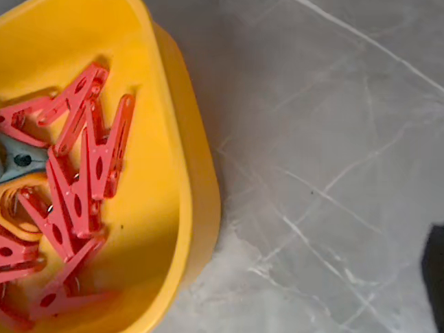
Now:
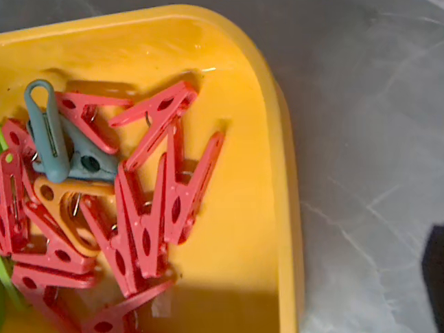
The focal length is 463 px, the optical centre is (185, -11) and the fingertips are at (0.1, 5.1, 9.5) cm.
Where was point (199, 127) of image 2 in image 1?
[113, 100]
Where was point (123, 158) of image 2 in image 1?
[52, 146]
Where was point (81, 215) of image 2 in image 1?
[20, 208]
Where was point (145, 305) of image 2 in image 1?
[82, 263]
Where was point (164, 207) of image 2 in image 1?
[89, 170]
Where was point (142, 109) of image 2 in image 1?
[62, 98]
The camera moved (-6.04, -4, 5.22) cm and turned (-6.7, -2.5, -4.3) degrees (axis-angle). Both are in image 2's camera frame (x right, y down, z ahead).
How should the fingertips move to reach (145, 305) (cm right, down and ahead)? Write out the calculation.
In image 1: (82, 263)
Lens distortion: small
Corrected for the turn = (82, 263) rotated by (6.7, 2.5, 4.3) degrees = (91, 185)
Parallax in y = 185 − 305 = -120 px
Pixels from centre = 185 − (-11) = 196 px
Depth = (focal length × move down − pixels from centre × move ahead) / parallax = (463 × (-4) − 196 × 5.22) / (-120) = (-1852 − 1023.12) / (-120) = -2875.12 / (-120) = 24.0 cm
Right of the camera ≈ -2.1 cm
Down from the camera ≈ 15.4 cm
From the fingertips = (right, down, depth) − fingertips = (-2.1, 15.4, 24.0) − (0.1, 5.1, 9.5) = (-2.2, 10.3, 14.5) cm
Would the fingertips close on that exact spot? no
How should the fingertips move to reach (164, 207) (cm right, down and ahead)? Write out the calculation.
In image 1: (89, 170)
Lens distortion: small
Corrected for the turn = (89, 170) rotated by (6.7, 2.5, 4.3) degrees = (102, 102)
Parallax in y = 102 − 207 = -105 px
Pixels from centre = 102 − (-11) = 113 px
Depth = (focal length × move down − pixels from centre × move ahead) / parallax = (463 × (-4) − 113 × 5.22) / (-105) = (-1852 − 589.86) / (-105) = -2441.86 / (-105) = 23.3 cm
Right of the camera ≈ -1.1 cm
Down from the camera ≈ 10.2 cm
From the fingertips = (right, down, depth) − fingertips = (-1.1, 10.2, 23.3) − (0.1, 5.1, 9.5) = (-1.2, 5.1, 13.8) cm
Would the fingertips close on that exact spot? no
